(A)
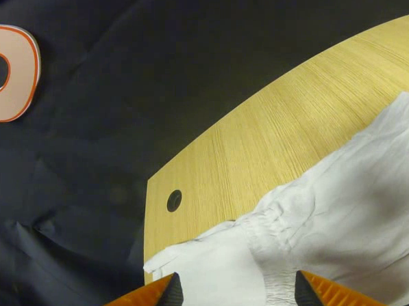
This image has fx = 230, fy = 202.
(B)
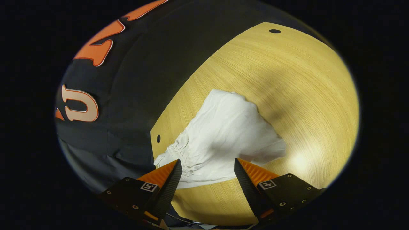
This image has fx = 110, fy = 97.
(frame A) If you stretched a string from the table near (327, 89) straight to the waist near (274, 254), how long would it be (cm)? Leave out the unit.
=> 30.5
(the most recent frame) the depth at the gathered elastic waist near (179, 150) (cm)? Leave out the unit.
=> 30.3
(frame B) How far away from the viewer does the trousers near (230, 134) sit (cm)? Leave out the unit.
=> 19.3
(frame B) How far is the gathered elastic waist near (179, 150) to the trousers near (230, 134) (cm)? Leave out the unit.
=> 19.0
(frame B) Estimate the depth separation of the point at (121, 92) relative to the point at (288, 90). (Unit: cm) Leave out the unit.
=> 14.7
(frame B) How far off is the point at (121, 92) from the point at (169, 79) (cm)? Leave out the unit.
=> 22.8
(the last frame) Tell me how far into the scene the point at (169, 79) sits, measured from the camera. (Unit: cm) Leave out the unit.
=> 40.9
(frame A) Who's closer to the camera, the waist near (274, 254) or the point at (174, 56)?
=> waist near (274, 254)
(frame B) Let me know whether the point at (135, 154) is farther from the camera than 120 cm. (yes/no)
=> No.
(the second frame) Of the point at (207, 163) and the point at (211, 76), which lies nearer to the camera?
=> point at (207, 163)
